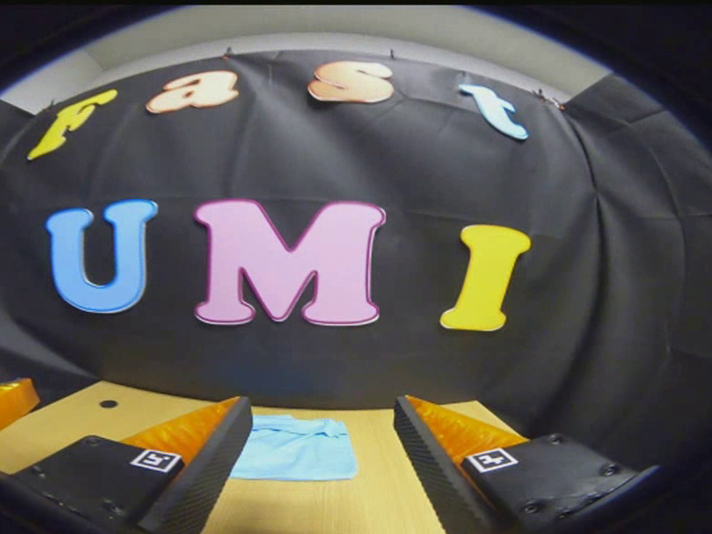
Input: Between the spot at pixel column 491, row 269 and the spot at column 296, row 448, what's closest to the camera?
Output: The spot at column 296, row 448
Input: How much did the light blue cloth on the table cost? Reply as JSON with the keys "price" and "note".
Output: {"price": null, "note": "The price can't be told from the photo."}
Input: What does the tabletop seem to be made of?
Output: Light wood or wood laminate
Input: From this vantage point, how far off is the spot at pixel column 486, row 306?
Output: 590 millimeters
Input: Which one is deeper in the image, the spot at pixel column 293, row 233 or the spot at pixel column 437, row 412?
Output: The spot at pixel column 293, row 233
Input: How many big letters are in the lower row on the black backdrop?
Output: There are three letters in the lower row.
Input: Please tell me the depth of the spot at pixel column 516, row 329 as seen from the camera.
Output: 622 millimeters
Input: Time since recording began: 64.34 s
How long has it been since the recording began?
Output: It has been 64.34 seconds since the recording began.
